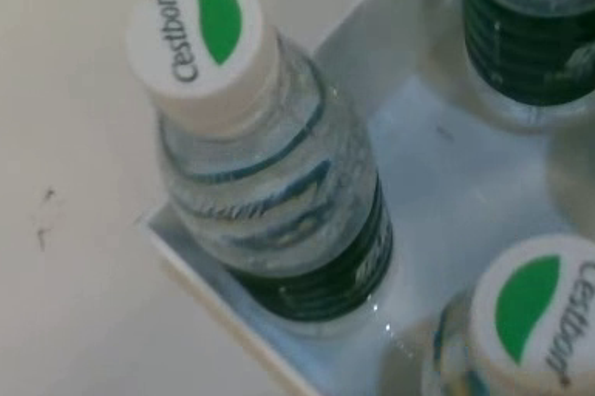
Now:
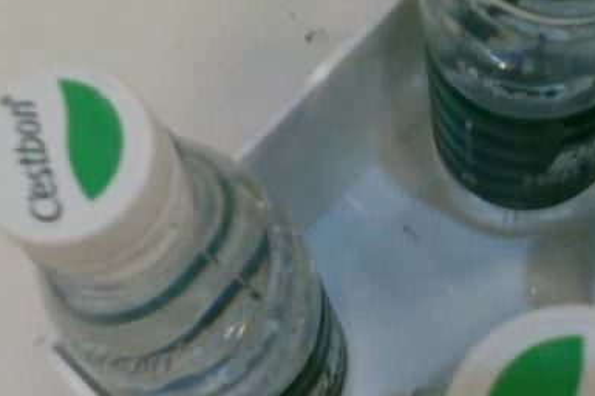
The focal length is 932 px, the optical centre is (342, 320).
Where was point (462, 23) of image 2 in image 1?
out of view
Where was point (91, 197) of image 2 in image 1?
[219, 62]
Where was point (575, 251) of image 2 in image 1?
[589, 147]
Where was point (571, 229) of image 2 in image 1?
[585, 128]
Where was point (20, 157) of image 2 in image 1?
[165, 34]
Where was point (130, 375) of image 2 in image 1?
[227, 223]
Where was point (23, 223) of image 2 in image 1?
[169, 83]
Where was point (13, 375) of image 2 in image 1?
[100, 266]
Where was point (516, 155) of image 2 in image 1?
[537, 54]
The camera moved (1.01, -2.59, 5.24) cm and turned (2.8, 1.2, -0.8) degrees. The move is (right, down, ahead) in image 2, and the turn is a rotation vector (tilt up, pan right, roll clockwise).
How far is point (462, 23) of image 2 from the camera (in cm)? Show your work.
In image 1: out of view, so can't triangulate
Estimated depth ≈ 22.4 cm
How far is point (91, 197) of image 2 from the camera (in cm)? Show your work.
In image 1: (219, 62)
Lens distortion: small
Corrected for the turn = (219, 62) rotated by (-2.8, -1.2, 0.8) degrees = (204, 108)
Parallax in x = 204 - 91 = 113 px
Pixels from centre = 204 - 342 = -138 px
Depth = (focal length × move right - pixels from centre × move ahead) / parallax = (932 × 1.01 - (-138) × 5.24) / 113 = (941.32 - (-723.12)) / 113 = 1664.44 / 113 = 14.7 cm
